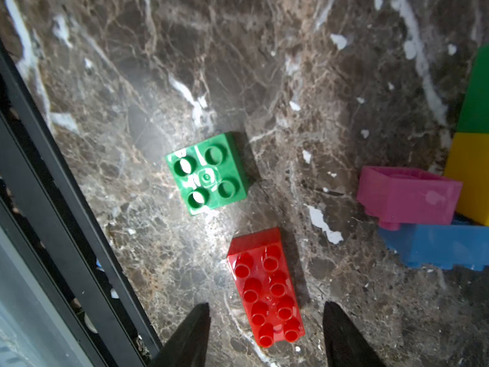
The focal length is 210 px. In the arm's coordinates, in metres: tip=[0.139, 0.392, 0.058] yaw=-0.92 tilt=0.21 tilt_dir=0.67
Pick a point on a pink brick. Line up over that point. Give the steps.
Pink brick: pixel (404, 195)
Where the gripper would land: (264, 277)
Error right in the image: about 0.062 m
Error up in the image: about 0.048 m
Image right, in the arm's axes = (cos(yaw), sin(yaw)) = (cos(-0.92), sin(-0.92)) = (0.606, -0.796)
Image up, in the arm's axes = (-sin(yaw), cos(yaw)) = (0.796, 0.606)
Move = error right * image right + error up * image up = 0.062 * (0.606, -0.796) + 0.048 * (0.796, 0.606) = (0.076, -0.020) m
Goal = tip + move = (0.139, 0.392) + (0.076, -0.020) = (0.215, 0.372) m
Length of the move = sqrt(0.076^2 + (-0.020)^2) = 0.079 m
Already lined up (within 0.02 m)? 0.079 >= 0.02, so no
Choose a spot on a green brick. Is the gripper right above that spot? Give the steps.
Green brick: pixel (205, 166)
Where the gripper would land: (264, 277)
Error right in the image: about -0.029 m
Error up in the image: about 0.058 m
Image right, in the arm's axes = (cos(yaw), sin(yaw)) = (cos(-0.92), sin(-0.92)) = (0.606, -0.796)
Image up, in the arm's axes = (-sin(yaw), cos(yaw)) = (0.796, 0.606)
Move = error right * image right + error up * image up = -0.029 * (0.606, -0.796) + 0.058 * (0.796, 0.606) = (0.029, 0.058) m
Goal = tip + move = (0.139, 0.392) + (0.029, 0.058) = (0.168, 0.450) m
Length of the move = sqrt(0.029^2 + 0.058^2) = 0.065 m
Lined up (within 0.02 m)? 0.065 >= 0.02, so no
